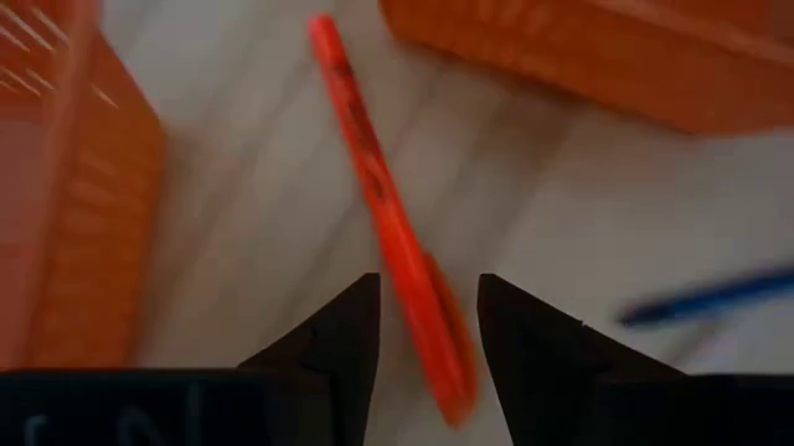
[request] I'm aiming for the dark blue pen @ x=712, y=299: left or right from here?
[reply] Right.
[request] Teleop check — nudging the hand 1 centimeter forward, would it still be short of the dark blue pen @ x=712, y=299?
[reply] Yes.
